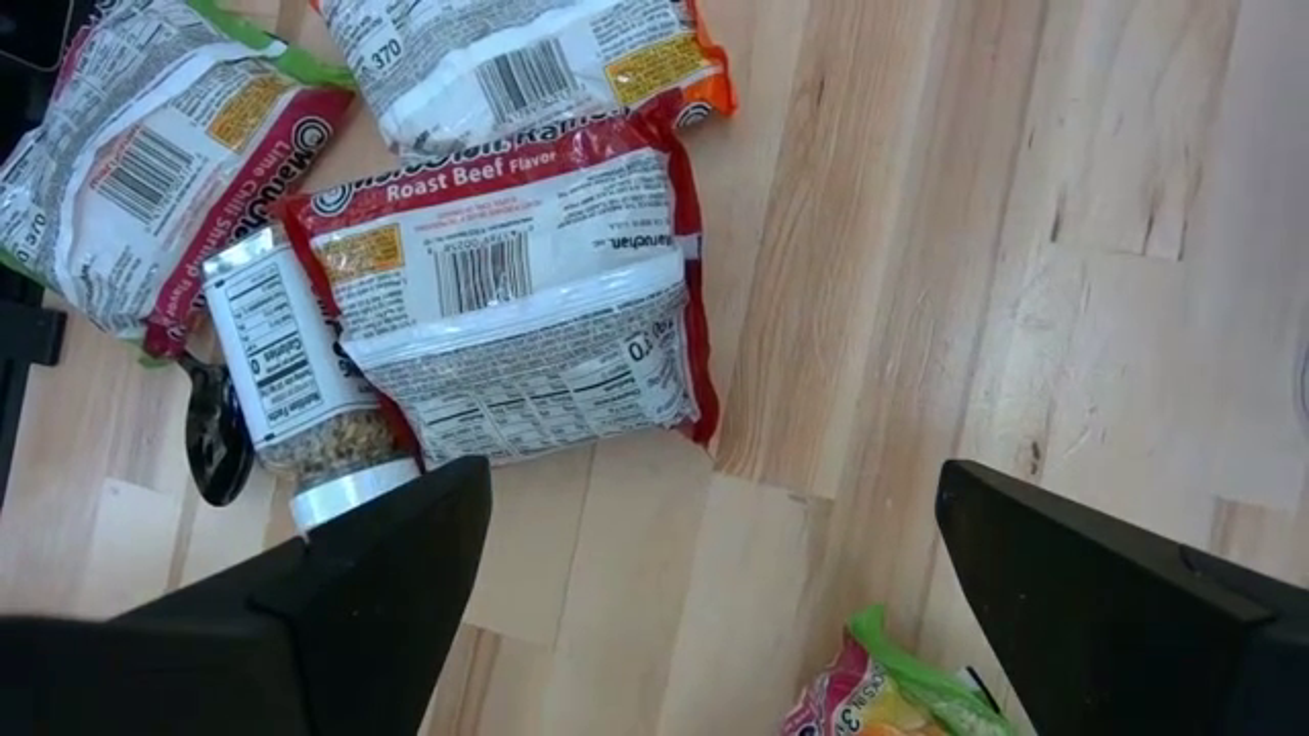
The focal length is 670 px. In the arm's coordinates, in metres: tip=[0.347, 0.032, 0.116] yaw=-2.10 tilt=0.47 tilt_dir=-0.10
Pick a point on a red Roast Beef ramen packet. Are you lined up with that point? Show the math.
Red Roast Beef ramen packet: at (512, 307)
Spot straight below the gripper: (759, 446)
Offset right in the picture ≈ -0.068 m
Offset up in the picture ≈ 0.043 m
Picture right, in the arm's axes = (cos(yaw), sin(yaw)) = (cos(-2.10), sin(-2.10)) = (-0.505, -0.863)
Picture up, in the arm's axes = (-sin(yaw), cos(yaw)) = (0.863, -0.505)
Move = offset right · picture right + offset up · picture up = -0.068 · (-0.505, -0.863) + 0.043 · (0.863, -0.505) = (0.071, 0.037) m
Goal = tip + move = (0.347, 0.032) + (0.071, 0.037) = (0.418, 0.069) m
Distance to move = √(0.071² + 0.037²) = 0.080 m
Lined up (within 0.02 m)? 0.080 ≥ 0.02, so no
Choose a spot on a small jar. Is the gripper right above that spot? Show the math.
Small jar: at (287, 399)
Spot straight below the gripper: (759, 446)
Offset right in the picture ≈ -0.157 m
Offset up in the picture ≈ 0.016 m
Picture right, in the arm's axes = (cos(yaw), sin(yaw)) = (cos(-2.10), sin(-2.10)) = (-0.505, -0.863)
Picture up, in the arm's axes = (-sin(yaw), cos(yaw)) = (0.863, -0.505)
Move = offset right · picture right + offset up · picture up = -0.157 · (-0.505, -0.863) + 0.016 · (0.863, -0.505) = (0.093, 0.127) m
Goal = tip + move = (0.347, 0.032) + (0.093, 0.127) = (0.440, 0.159) m
Distance to move = √(0.093² + 0.127²) = 0.157 m
Lined up (within 0.02 m)? 0.157 ≥ 0.02, so no
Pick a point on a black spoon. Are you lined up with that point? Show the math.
Black spoon: at (211, 442)
Spot straight below the gripper: (759, 446)
Offset right in the picture ≈ -0.210 m
Offset up in the picture ≈ -0.001 m
Picture right, in the arm's axes = (cos(yaw), sin(yaw)) = (cos(-2.10), sin(-2.10)) = (-0.505, -0.863)
Picture up, in the arm's axes = (-sin(yaw), cos(yaw)) = (0.863, -0.505)
Move = offset right · picture right + offset up · picture up = -0.210 · (-0.505, -0.863) + (-0.001) · (0.863, -0.505) = (0.105, 0.182) m
Goal = tip + move = (0.347, 0.032) + (0.105, 0.182) = (0.452, 0.214) m
Distance to move = √(0.105² + 0.182²) = 0.210 m
Lined up (within 0.02 m)? 0.210 ≥ 0.02, so no
